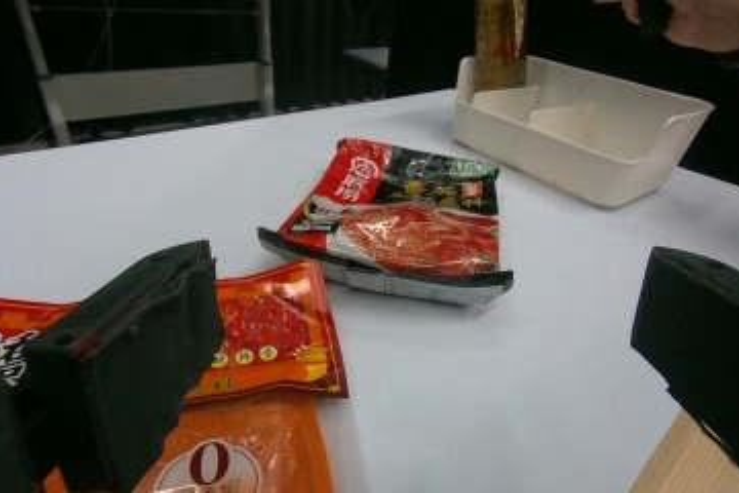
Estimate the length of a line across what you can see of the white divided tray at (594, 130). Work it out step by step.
Actual size ~ 22.7 cm
Opposite edges: (457, 102), (678, 159)
Size in pixels = sqrt((678 - 457)**2 + (159 - 102)**2) = 228 px
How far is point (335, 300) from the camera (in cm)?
27.5
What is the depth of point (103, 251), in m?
0.294
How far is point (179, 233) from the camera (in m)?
0.321
